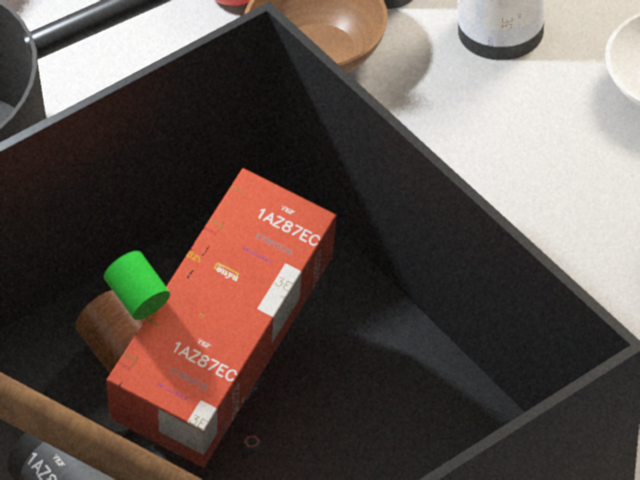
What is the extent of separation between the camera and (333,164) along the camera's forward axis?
1.69 metres

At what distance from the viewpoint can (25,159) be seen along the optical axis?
5.249 ft

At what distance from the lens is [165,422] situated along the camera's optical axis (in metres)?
1.53

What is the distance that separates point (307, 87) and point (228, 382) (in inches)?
9.73

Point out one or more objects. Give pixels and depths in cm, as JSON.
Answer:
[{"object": "box", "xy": [221, 318], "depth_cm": 155.0}]

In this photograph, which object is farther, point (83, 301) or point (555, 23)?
point (555, 23)

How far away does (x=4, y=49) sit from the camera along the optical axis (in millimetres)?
1797

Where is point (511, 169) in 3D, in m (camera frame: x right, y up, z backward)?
(0.144, 0.053, -1.779)

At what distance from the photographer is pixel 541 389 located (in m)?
1.58

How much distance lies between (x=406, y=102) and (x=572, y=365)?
37.2 centimetres

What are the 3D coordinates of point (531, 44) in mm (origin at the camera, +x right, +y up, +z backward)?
(167, 154, -1857)

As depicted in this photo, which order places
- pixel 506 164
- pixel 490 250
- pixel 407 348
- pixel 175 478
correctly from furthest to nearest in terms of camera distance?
1. pixel 506 164
2. pixel 407 348
3. pixel 490 250
4. pixel 175 478

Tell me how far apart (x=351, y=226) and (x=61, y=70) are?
0.30 m

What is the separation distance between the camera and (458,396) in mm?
1635

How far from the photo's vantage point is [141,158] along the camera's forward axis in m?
1.67

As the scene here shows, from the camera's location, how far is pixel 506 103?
182.6 cm

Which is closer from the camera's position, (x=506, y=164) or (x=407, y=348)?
(x=407, y=348)

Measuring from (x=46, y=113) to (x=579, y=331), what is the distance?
53.8cm
